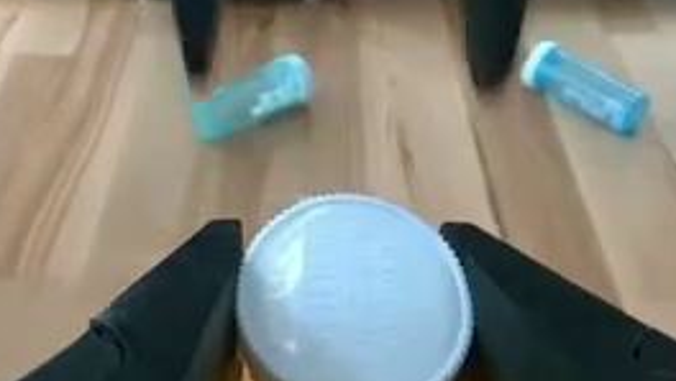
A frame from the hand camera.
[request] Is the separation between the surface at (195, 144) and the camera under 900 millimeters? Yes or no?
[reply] yes
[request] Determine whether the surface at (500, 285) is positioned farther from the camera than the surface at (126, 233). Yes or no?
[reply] no
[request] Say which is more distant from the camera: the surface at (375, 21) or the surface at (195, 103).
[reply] surface at (375, 21)
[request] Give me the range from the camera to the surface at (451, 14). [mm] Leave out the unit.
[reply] 519
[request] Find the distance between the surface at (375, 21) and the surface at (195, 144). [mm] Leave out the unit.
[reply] 157
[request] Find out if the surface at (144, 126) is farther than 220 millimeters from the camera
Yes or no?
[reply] yes
